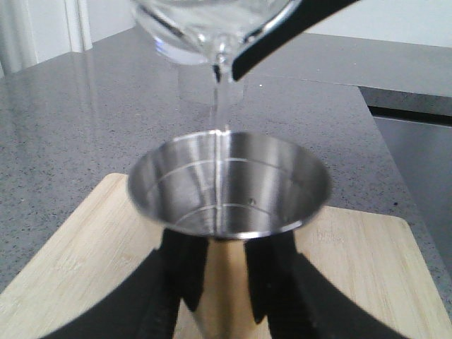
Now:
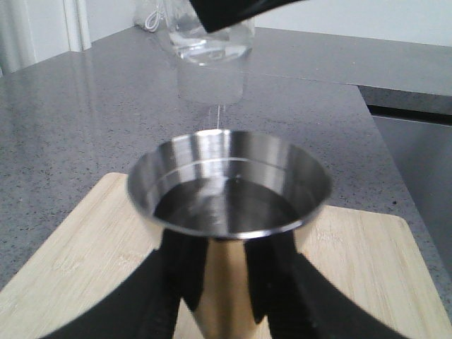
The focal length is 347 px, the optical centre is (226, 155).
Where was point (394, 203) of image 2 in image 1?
[395, 204]
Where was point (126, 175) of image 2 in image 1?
[127, 175]
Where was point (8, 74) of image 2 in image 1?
[10, 75]
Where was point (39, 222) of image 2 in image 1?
[40, 223]
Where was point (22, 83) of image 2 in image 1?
[23, 84]
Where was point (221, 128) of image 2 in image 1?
[222, 128]
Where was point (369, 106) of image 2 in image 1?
[370, 107]
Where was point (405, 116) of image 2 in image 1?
[406, 117]
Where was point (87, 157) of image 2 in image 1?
[89, 158]
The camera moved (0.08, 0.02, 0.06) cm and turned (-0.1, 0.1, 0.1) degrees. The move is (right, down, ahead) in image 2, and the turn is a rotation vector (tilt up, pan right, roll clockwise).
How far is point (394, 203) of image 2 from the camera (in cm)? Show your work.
Same point in image 1: (395, 204)
Lens distortion: small
Corrected for the turn = (395, 204) rotated by (0.1, -0.1, -0.1) degrees = (394, 203)
Shift in x = 394 - 394 = 0 px, too small to triangulate
Depth by eye: about 36.1 cm
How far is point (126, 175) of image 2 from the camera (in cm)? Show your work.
Same point in image 1: (127, 175)
Lens distortion: small
Corrected for the turn = (127, 175) rotated by (0.1, -0.1, -0.1) degrees = (126, 175)
Shift in x = 126 - 126 = 0 px, too small to triangulate
Depth by eye: about 33.9 cm
